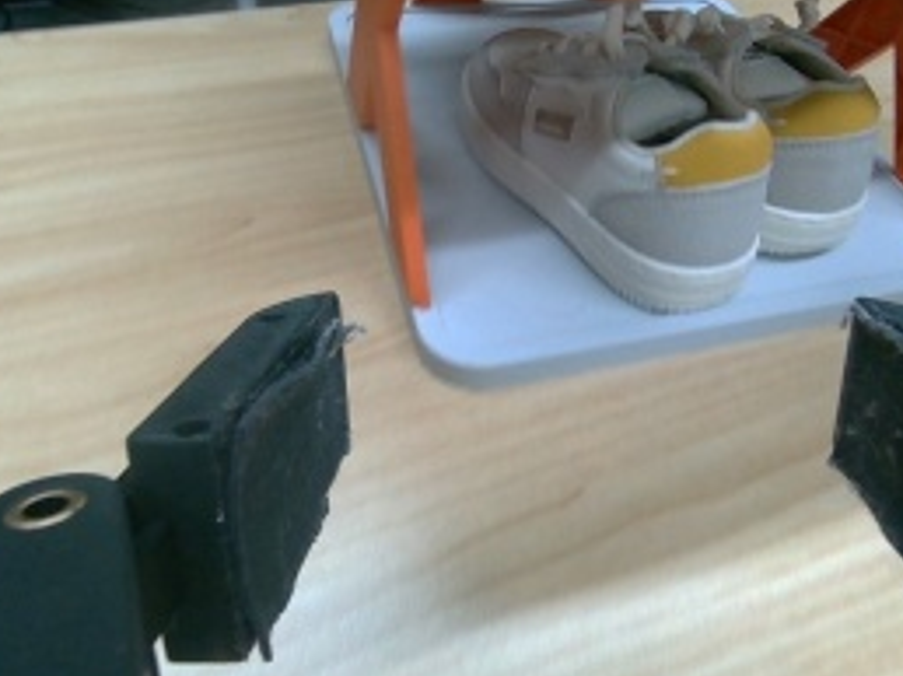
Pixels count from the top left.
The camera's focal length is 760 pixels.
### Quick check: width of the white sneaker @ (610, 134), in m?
0.080 m

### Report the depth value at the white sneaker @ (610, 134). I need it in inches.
10.1 in

